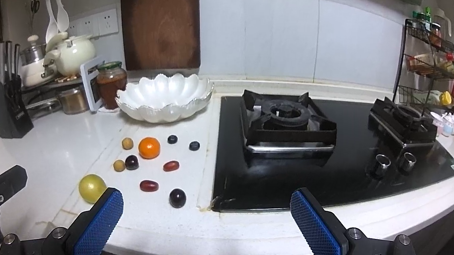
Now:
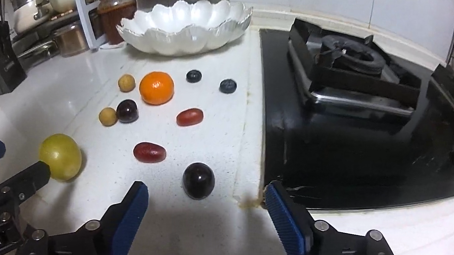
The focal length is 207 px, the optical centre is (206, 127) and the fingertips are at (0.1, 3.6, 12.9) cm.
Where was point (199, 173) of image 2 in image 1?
[177, 193]
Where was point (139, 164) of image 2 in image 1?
[143, 192]
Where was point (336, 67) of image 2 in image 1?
[265, 127]
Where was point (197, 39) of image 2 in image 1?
[174, 112]
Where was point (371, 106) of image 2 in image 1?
[300, 149]
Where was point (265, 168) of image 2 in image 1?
[214, 192]
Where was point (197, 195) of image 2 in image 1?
[177, 205]
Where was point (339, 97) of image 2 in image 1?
[272, 147]
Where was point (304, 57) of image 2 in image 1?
[245, 121]
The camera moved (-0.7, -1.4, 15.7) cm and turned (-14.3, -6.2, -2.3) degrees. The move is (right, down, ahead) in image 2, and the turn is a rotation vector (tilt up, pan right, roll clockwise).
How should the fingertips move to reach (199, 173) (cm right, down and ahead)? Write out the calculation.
Same point in image 1: (177, 193)
Lens distortion: too large to triangulate
Estimated depth ≈ 15.4 cm
Right of the camera = (x - centre x) · depth / focal length = (199 - 206) · 15.4 / 207 = -0.5 cm
Down from the camera = (y - centre y) · depth / focal length = (173 - 127) · 15.4 / 207 = 3.4 cm
Offset = (right, down, depth) - fingertips = (-0.5, 3.4, 15.4) - (0.1, 3.6, 12.9) = (-0.6, -0.2, 2.5) cm
Is that point where the fingertips would close? no
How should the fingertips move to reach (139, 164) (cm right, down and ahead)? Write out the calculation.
Same point in image 1: (143, 192)
Lens distortion: too large to triangulate
Estimated depth ≈ 19.3 cm
Right of the camera ≈ -6.6 cm
Down from the camera ≈ 3.6 cm
Offset = (right, down, depth) - fingertips = (-6.6, 3.6, 19.3) - (0.1, 3.6, 12.9) = (-6.7, 0.0, 6.4) cm
Is that point where the fingertips would close? no
